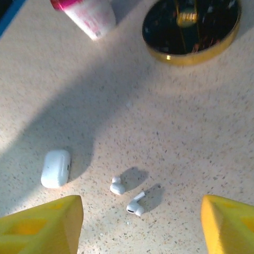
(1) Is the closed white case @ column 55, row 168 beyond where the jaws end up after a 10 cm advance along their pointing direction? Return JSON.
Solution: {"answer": true}
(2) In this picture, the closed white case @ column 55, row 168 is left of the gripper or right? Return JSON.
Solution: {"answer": "left"}
